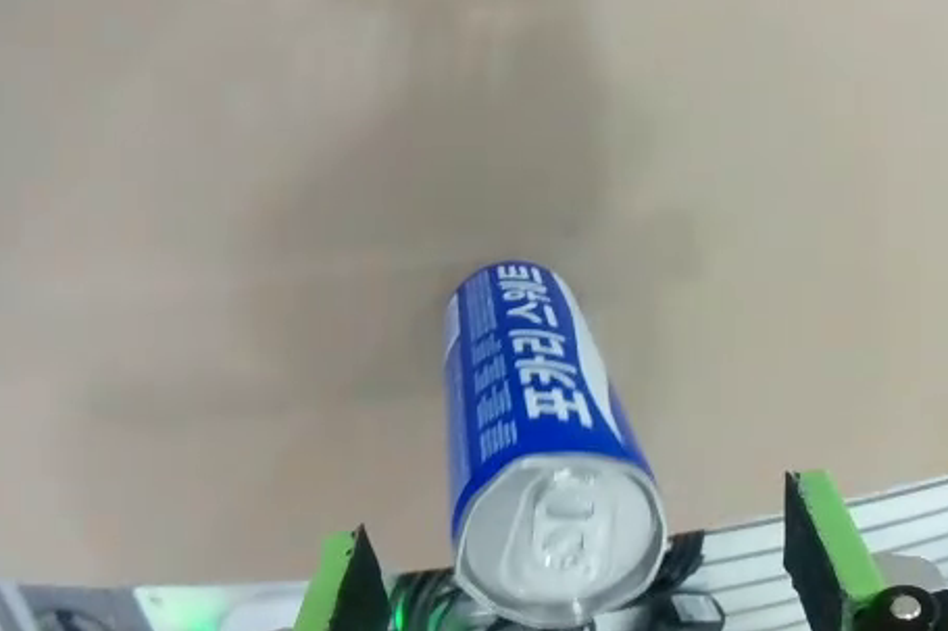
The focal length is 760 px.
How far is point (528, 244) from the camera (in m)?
0.281
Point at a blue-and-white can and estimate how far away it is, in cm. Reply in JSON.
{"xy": [557, 500], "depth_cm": 16.5}
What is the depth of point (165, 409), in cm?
28.2
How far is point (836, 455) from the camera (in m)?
0.339
